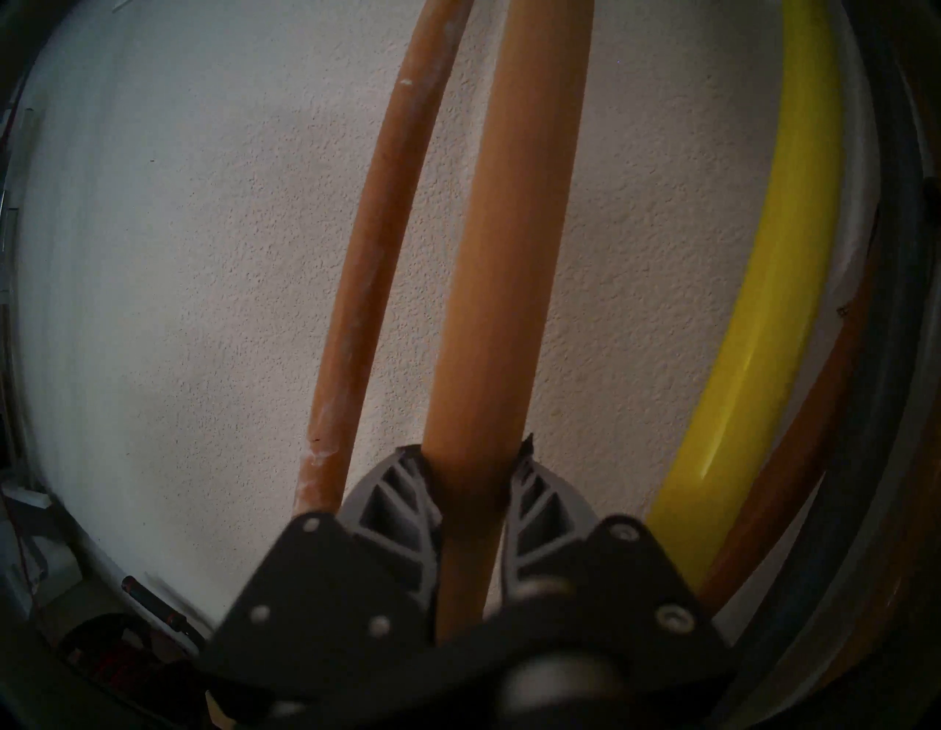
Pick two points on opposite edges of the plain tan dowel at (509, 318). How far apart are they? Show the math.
Real size ≈ 2.8 cm
Edges: (447, 307), (544, 325)
Size in the image = √((544 - 447)² + (325 - 307)²) = 99 px
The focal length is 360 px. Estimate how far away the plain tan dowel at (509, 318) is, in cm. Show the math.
Distance = focal length · real size / size in the image = 360 · 2.8 / 99 = 10.2 cm
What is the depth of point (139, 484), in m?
0.403
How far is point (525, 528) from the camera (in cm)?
7.5
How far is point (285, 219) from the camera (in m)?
0.266
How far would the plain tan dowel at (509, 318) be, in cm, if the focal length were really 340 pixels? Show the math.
Distance = focal length · real size / size in the image = 340 · 2.8 / 99 = 9.6 cm
